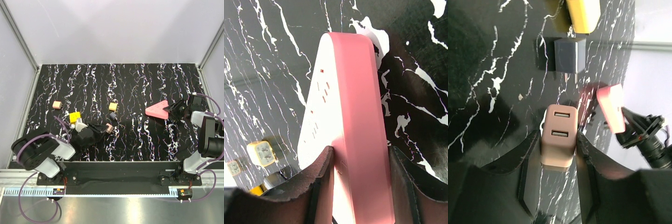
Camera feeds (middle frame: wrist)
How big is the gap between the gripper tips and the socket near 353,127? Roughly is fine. 3 cm
